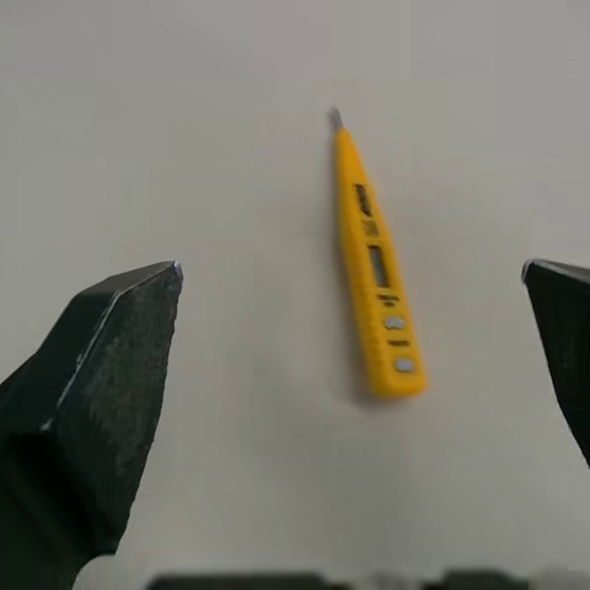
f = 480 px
The depth of the screwdriver is 6 in.
